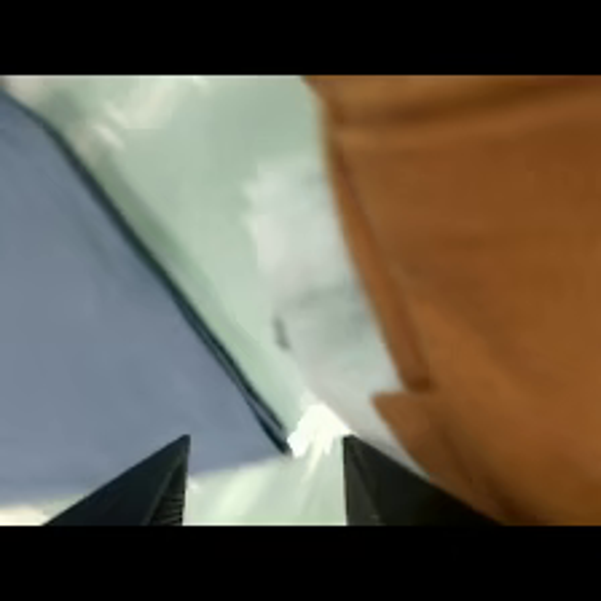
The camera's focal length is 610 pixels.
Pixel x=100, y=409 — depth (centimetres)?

28.0

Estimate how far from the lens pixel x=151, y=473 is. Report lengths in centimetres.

16.0

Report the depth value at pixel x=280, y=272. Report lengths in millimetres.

192

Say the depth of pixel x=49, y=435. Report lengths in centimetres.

31.4

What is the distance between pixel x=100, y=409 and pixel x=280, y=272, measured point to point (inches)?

5.1

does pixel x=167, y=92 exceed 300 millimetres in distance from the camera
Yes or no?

No.

